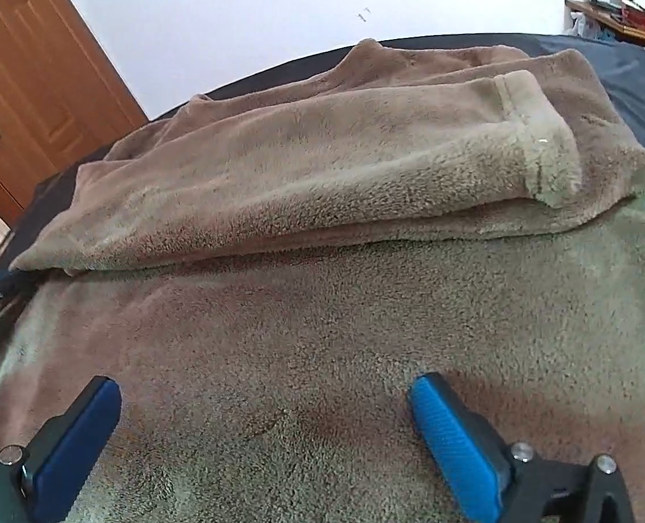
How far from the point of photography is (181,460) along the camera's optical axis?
5.03 inches

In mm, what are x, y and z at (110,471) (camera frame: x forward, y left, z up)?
(128, 99, -102)

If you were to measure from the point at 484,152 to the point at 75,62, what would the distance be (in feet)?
5.986

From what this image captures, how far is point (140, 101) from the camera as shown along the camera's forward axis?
152.9 centimetres

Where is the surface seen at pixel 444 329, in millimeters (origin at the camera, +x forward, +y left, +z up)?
(139, -51, -27)

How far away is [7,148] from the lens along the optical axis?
35.74 inches

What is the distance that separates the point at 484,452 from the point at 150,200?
235 millimetres

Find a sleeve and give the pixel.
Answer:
[330, 155]

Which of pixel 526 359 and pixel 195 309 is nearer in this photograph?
pixel 526 359

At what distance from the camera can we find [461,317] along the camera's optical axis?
0.140 m

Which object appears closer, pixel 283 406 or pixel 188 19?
pixel 283 406

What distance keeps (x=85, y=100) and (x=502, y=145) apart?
1768 mm

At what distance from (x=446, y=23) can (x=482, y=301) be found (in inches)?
56.03

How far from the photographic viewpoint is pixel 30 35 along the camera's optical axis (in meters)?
0.911

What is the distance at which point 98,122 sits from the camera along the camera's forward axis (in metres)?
1.350

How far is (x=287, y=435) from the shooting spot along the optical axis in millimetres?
127

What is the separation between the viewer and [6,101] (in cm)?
86.7
